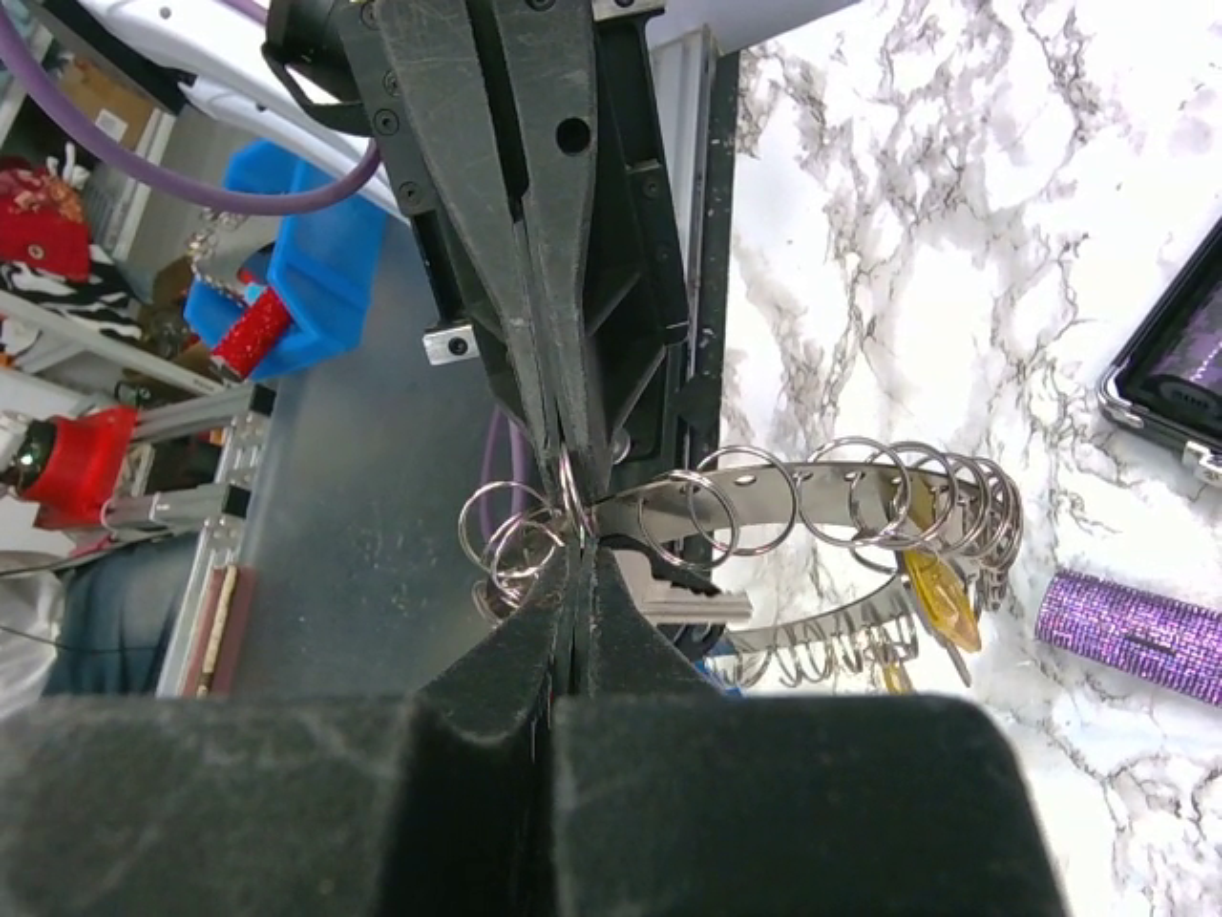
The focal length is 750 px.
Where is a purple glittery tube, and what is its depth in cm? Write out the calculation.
Pixel: (1165, 640)
Edge pixels: (1125, 670), (1153, 595)
Size in pixels = √((1153 - 1125)² + (670 - 595)²) = 80 px
Real size ≈ 3.5 cm
Depth = focal length × real size / size in pixels = 750 × 3.5 / 80 = 32.8 cm
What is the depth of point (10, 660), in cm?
86.9
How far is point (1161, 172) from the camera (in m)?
0.404
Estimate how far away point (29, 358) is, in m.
1.859
